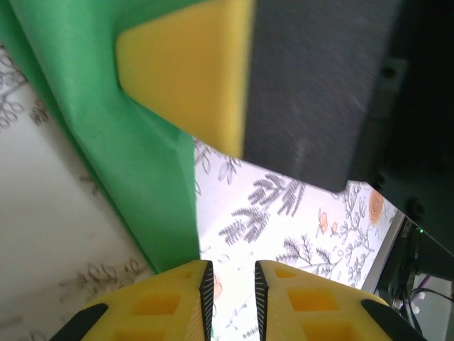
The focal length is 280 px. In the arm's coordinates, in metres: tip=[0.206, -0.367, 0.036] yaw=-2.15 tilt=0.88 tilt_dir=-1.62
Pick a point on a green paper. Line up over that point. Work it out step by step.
Green paper: at (60, 40)
Spot straight below the gripper: (195, 256)
Offset right in the image ≈ -0.047 m
Offset up in the image ≈ 0.066 m
Image right, in the arm's axes = (cos(yaw), sin(yaw)) = (cos(-2.15), sin(-2.15)) = (-0.547, -0.837)
Image up, in the arm's axes = (-sin(yaw), cos(yaw)) = (0.837, -0.547)
Move = offset right · image right + offset up · image up = -0.047 · (-0.547, -0.837) + 0.066 · (0.837, -0.547) = (0.081, 0.003) m
Goal = tip + move = (0.206, -0.367) + (0.081, 0.003) = (0.287, -0.364) m
Length of the move = √(0.081² + 0.003²) = 0.081 m
Lined up to begin with (within 0.02 m)? 0.081 ≥ 0.02, so no
